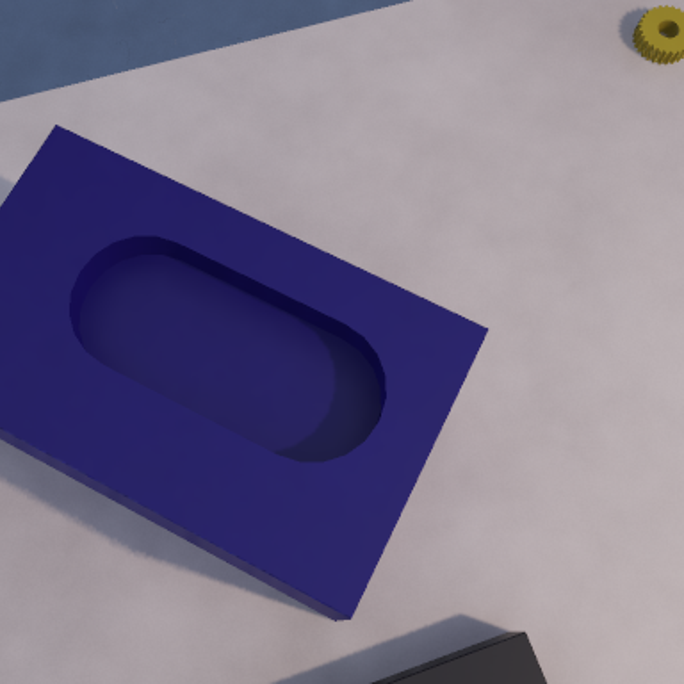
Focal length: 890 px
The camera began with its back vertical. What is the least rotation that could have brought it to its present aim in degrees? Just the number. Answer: 72
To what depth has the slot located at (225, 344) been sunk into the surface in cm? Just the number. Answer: 1.5
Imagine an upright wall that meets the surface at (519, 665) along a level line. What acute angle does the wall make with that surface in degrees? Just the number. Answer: 90
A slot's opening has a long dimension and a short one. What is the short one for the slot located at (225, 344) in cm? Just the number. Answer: 4.6
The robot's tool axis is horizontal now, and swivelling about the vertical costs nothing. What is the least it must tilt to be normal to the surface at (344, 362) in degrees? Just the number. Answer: 90
